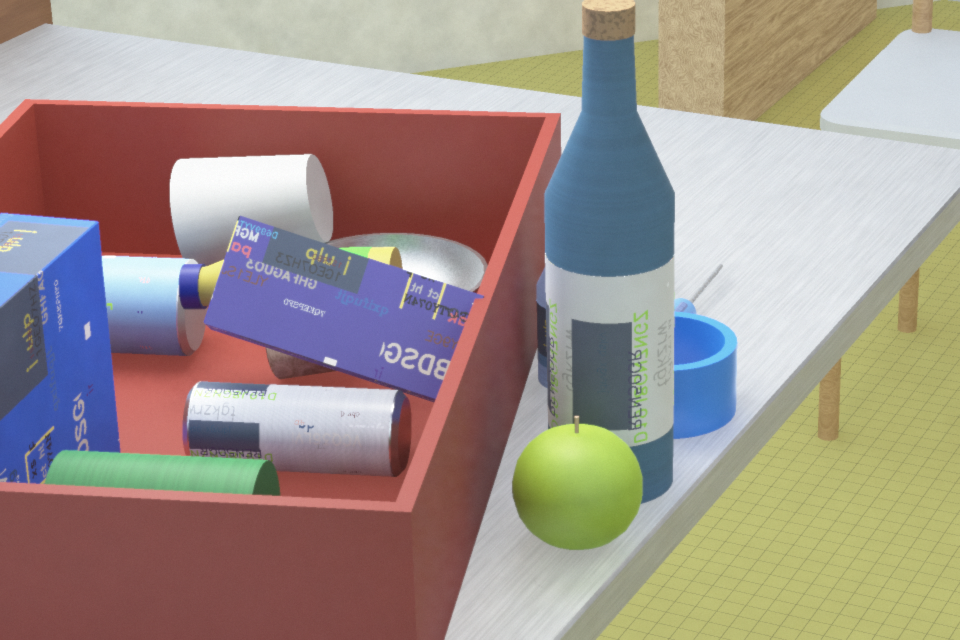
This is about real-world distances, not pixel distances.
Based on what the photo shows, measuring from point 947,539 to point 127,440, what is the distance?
1.71m

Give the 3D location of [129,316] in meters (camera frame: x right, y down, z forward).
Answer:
(-0.234, -0.002, 1.642)

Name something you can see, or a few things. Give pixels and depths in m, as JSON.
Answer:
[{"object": "box", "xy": [338, 309], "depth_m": 1.454}, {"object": "can", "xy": [300, 427], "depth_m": 1.483}]

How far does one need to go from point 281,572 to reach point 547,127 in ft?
1.88

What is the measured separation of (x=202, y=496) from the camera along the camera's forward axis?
1240mm

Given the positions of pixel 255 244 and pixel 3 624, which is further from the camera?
pixel 255 244

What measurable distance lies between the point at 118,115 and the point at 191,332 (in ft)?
0.74

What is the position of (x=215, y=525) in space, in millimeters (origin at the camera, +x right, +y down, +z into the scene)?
(-134, 104, 1240)

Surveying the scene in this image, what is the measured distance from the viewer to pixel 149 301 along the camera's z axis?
5.379 ft

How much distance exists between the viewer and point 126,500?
1242 millimetres

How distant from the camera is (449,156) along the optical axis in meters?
1.78

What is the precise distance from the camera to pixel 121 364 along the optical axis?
1667 millimetres

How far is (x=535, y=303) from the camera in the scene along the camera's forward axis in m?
1.66

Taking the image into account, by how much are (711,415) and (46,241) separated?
0.43m

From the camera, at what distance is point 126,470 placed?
4.307ft

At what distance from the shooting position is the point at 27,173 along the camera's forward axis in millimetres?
1803

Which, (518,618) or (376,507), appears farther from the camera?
(518,618)

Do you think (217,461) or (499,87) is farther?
(499,87)
